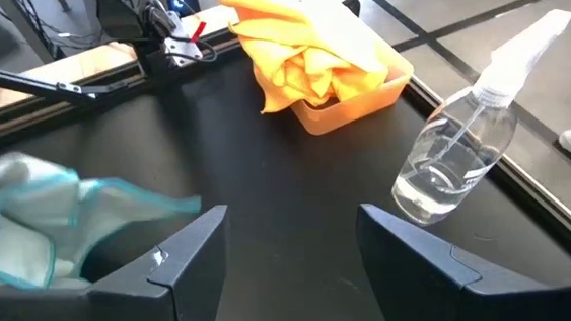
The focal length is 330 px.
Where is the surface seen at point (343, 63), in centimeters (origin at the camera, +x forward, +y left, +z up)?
(47.8, -8.2, 13.9)

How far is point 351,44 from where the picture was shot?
19.77 inches

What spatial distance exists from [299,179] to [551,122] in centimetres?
170.8

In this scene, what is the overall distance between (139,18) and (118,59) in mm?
204

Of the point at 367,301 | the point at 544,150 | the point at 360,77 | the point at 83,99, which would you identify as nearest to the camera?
the point at 367,301

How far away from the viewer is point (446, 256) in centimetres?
7.2

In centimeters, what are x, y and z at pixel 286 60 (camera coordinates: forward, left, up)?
(48.6, -0.1, 14.7)

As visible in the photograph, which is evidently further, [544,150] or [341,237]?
[544,150]

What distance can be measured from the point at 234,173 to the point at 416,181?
0.253m

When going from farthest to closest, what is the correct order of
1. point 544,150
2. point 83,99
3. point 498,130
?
1. point 544,150
2. point 83,99
3. point 498,130

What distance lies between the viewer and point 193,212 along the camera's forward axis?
0.461 m

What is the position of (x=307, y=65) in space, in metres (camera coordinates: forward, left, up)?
(0.469, -0.031, 0.134)

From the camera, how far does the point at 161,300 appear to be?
52 millimetres

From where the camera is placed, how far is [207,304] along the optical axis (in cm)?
7.7

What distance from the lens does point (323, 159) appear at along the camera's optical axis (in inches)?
20.09

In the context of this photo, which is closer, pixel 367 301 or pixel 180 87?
pixel 367 301

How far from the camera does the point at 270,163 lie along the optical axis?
50.8cm

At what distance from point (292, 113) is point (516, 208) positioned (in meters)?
0.351

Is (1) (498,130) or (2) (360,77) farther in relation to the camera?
(2) (360,77)

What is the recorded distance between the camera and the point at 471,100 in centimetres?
31.1

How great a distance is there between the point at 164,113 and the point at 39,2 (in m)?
2.511

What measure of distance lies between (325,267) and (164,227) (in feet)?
0.738

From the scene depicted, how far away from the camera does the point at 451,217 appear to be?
450 mm
